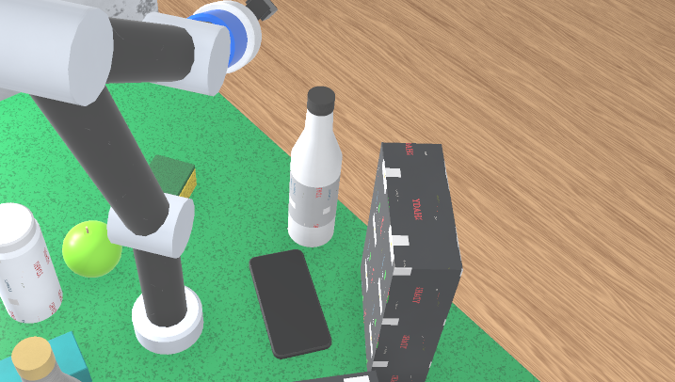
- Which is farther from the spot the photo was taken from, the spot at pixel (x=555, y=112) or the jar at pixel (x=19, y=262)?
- The spot at pixel (x=555, y=112) is further away.
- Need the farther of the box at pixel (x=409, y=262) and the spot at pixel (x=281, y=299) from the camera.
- The spot at pixel (x=281, y=299) is farther.
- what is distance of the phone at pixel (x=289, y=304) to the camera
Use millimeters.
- Roughly 914 millimetres from the viewpoint.
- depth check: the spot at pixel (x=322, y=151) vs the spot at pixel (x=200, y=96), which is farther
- The farther one is the spot at pixel (x=200, y=96).
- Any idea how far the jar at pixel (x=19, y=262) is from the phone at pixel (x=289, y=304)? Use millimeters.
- roughly 305 millimetres
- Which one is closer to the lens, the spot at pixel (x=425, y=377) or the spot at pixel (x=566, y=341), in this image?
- The spot at pixel (x=425, y=377) is closest.
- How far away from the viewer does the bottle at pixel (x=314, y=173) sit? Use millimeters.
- I'd estimate 879 millimetres.
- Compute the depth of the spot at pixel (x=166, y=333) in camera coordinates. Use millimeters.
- 845 millimetres, roughly.
